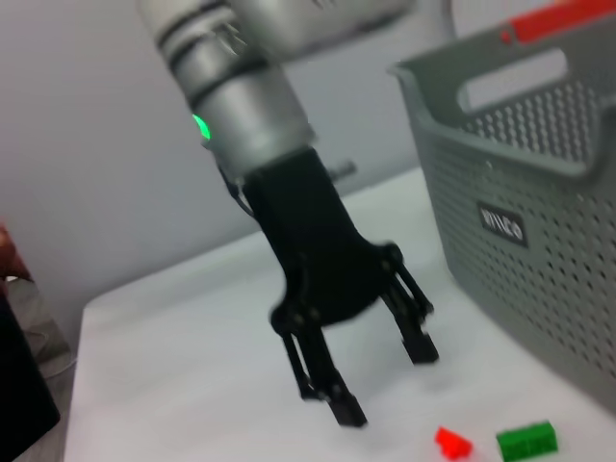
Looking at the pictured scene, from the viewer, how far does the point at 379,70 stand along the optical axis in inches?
32.90

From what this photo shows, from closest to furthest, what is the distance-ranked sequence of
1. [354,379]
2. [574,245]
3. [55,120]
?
1. [574,245]
2. [354,379]
3. [55,120]

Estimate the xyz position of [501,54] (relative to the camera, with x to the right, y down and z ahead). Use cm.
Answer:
(16.8, -16.1, 52.6)

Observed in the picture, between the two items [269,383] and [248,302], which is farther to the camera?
[248,302]

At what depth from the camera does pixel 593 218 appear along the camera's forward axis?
283 mm

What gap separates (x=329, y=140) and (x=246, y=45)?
49.7cm

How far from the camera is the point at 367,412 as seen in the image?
1.361ft

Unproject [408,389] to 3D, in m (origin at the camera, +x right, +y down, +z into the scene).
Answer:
(0.068, 0.113, 0.424)

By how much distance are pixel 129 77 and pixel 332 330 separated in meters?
0.451

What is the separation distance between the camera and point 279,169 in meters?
0.351

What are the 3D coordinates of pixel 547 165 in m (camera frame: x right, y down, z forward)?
(0.116, -0.034, 0.292)

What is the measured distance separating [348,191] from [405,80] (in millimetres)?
447

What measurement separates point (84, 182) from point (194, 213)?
0.150 m

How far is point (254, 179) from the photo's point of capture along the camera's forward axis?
351mm

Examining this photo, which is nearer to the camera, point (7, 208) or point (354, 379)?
point (354, 379)

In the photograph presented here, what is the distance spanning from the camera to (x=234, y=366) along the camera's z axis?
524mm

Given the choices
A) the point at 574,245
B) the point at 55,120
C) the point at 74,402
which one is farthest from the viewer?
the point at 55,120

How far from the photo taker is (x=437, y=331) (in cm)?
47.7

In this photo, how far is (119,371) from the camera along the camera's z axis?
22.94 inches

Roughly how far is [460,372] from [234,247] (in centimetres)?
44.0

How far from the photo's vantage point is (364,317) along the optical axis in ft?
1.738

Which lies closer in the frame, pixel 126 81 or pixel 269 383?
pixel 269 383

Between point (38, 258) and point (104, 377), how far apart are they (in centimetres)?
29.6
